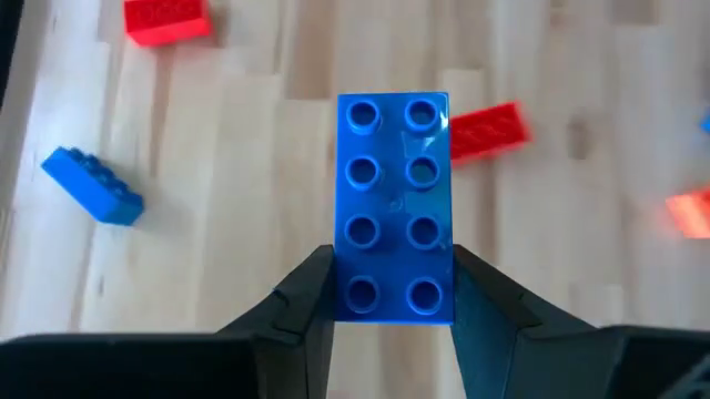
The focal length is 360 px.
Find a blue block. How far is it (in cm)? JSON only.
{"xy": [393, 184], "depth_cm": 9.7}
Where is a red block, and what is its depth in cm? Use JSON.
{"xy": [163, 21], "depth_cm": 28.2}
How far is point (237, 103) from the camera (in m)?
0.293
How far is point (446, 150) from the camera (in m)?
0.097
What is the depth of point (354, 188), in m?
0.098
